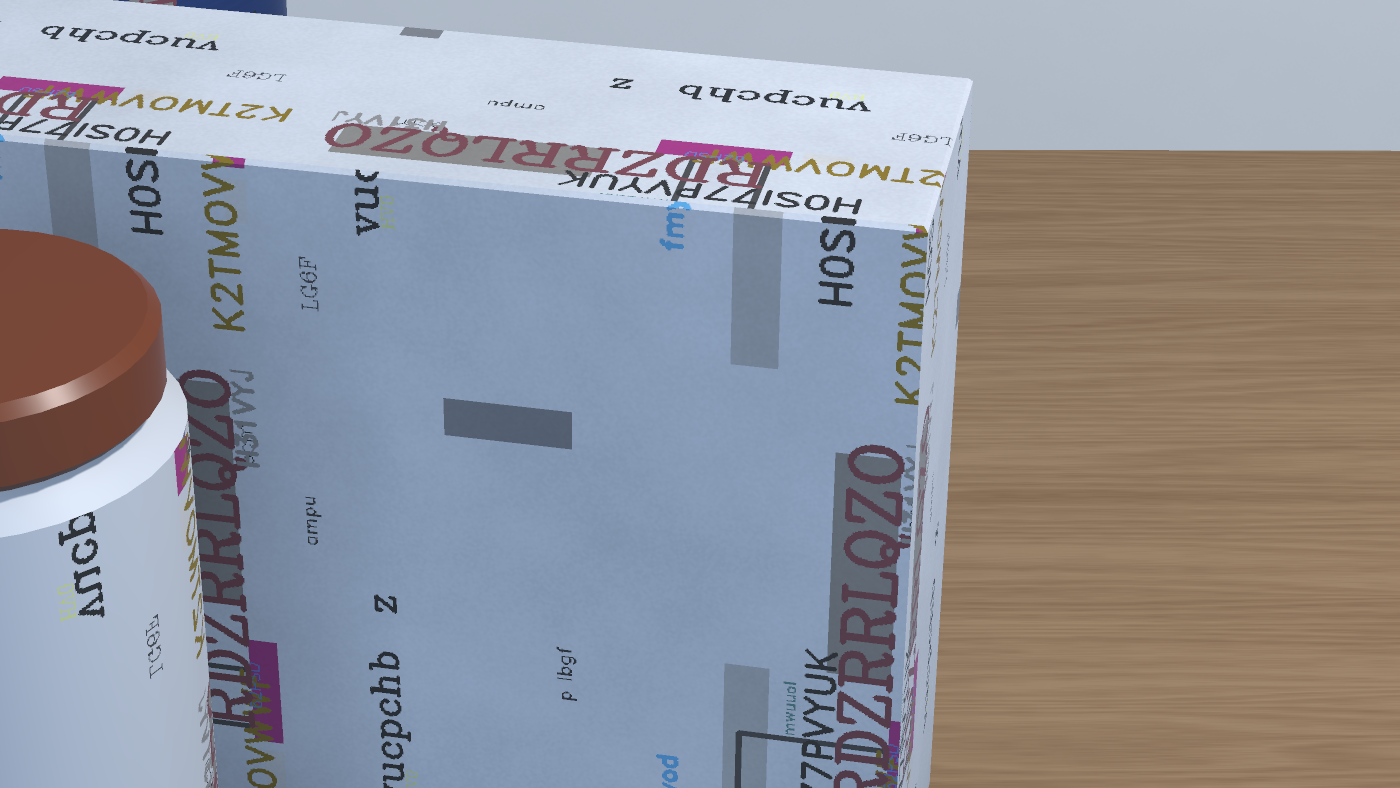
The estimated depth of the spot at column 130, row 585 from the camera is 47 cm.
The picture puts the spot at column 779, row 292 at a depth of 50 cm.
The distance between the lens and the spot at column 361, row 222 is 51 cm.
Looking through the camera, the spot at column 192, row 0 is about 64 cm away.
In this image, the depth of the spot at column 1122, row 58 is roughly 102 cm.
The straight-line distance between the spot at column 627, row 779 and the spot at column 192, row 0 is 20 cm.
